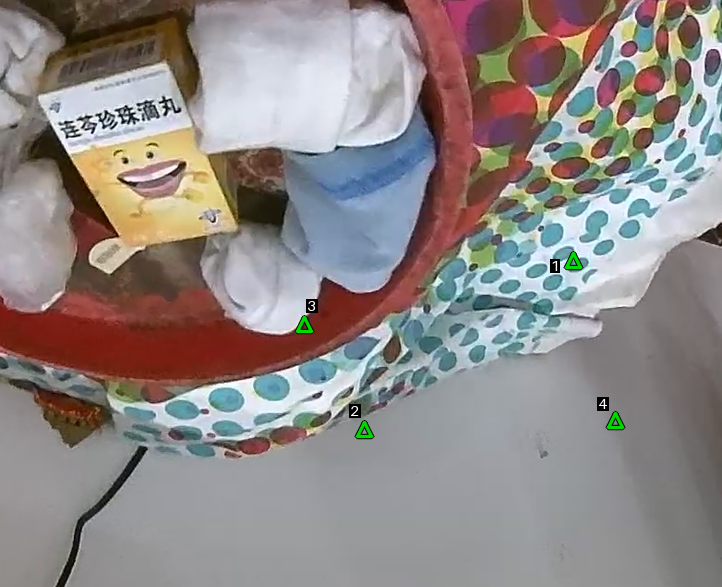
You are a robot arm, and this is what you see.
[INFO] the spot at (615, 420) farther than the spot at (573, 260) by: 157 mm
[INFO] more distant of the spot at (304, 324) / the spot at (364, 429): the spot at (364, 429)
